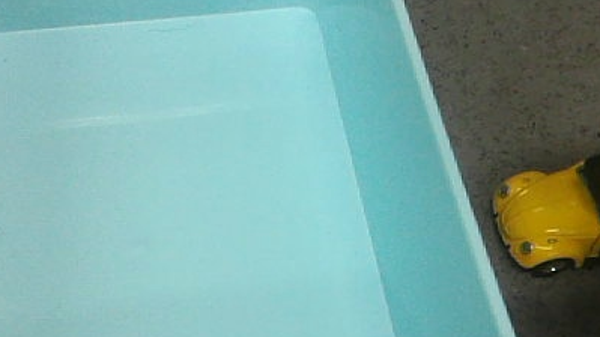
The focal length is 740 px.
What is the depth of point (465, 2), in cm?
43.3
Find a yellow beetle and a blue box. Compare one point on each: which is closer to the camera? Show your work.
Yellow beetle: at (552, 226), depth ≈ 32.5 cm
Blue box: at (128, 131), depth ≈ 37.7 cm
Compare the depths: 32.5 < 37.7
Answer: yellow beetle
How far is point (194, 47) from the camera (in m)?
0.407
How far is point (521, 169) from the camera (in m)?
0.372
